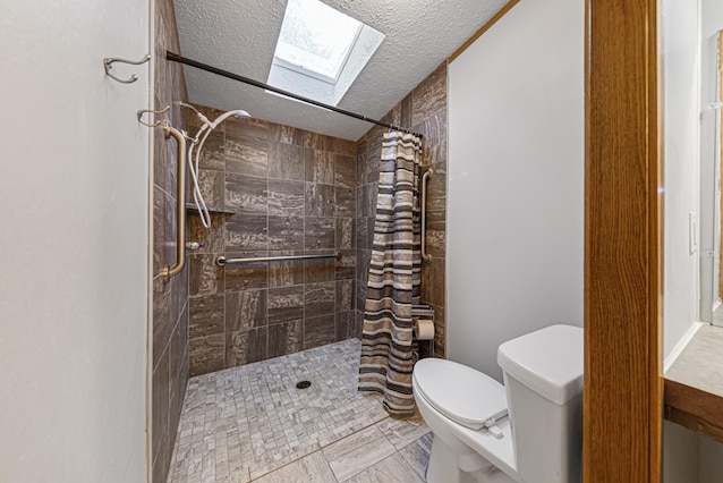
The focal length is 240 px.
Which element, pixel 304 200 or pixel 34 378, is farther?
pixel 304 200

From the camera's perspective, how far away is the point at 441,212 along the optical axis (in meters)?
1.63

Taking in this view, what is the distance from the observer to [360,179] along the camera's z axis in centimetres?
257

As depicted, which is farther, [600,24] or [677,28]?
[677,28]

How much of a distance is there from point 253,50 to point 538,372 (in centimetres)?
202

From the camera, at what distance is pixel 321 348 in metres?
2.42

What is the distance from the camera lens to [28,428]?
311 millimetres

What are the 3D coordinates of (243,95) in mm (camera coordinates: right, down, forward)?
(-903, -1111, 1845)

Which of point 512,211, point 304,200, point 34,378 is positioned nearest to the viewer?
point 34,378

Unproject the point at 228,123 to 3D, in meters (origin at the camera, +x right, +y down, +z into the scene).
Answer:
(-1.12, -1.00, 2.04)

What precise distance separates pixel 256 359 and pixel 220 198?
4.75ft

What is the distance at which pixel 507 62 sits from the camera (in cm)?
123

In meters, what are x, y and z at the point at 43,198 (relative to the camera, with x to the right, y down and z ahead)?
(-0.47, -0.06, 0.36)

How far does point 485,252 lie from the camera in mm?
1344

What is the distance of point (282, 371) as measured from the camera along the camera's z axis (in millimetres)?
2026

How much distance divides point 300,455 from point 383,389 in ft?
2.24

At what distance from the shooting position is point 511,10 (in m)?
1.20

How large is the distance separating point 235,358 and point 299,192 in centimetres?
159

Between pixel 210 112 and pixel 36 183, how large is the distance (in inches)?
84.2

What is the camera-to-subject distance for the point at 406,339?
62.2 inches

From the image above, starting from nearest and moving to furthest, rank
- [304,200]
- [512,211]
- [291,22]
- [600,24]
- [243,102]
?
1. [600,24]
2. [512,211]
3. [291,22]
4. [243,102]
5. [304,200]

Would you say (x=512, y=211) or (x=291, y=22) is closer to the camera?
(x=512, y=211)

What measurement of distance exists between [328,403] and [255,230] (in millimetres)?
1490
